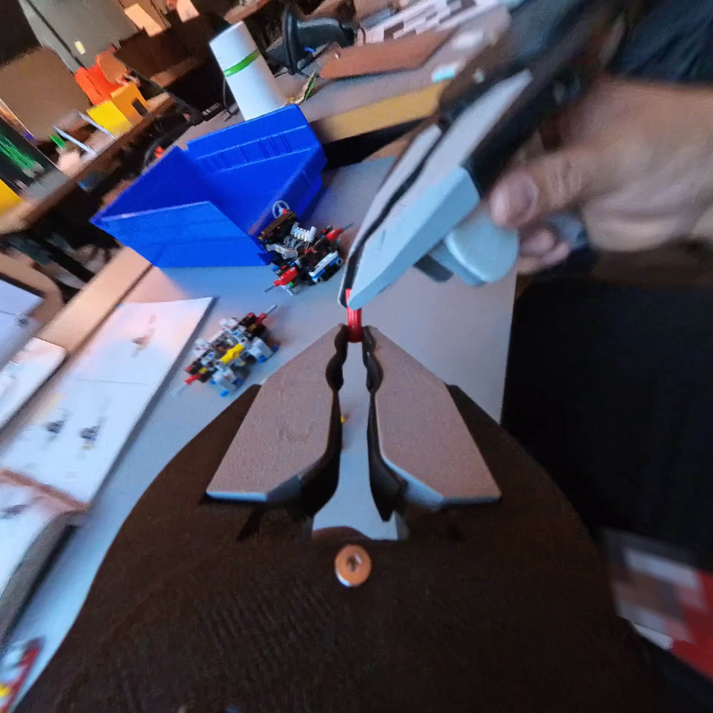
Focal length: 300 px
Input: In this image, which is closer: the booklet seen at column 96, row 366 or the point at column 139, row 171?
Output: The booklet seen at column 96, row 366 is nearer the lens.
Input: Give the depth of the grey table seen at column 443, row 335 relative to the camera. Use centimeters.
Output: Looks like 24.8 cm.
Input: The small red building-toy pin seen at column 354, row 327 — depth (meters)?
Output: Close to 0.137 m.
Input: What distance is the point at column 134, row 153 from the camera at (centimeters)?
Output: Depth: 160.2 cm.
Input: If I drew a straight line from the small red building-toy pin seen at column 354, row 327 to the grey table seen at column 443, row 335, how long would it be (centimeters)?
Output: Straight line: 13.3 cm.
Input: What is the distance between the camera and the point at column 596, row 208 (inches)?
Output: 5.5 in or so.
